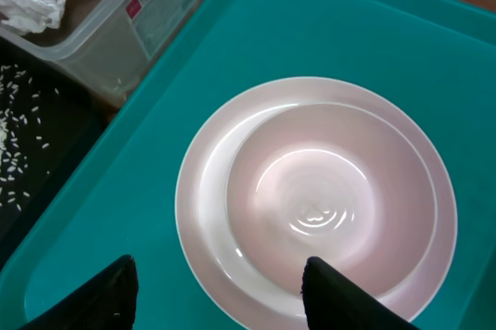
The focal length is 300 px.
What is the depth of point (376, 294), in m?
0.165
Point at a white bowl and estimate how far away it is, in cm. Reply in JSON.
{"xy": [324, 164], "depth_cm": 22.8}
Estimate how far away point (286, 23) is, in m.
0.275
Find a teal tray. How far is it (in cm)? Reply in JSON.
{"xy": [424, 48], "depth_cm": 25.1}
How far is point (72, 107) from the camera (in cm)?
27.8
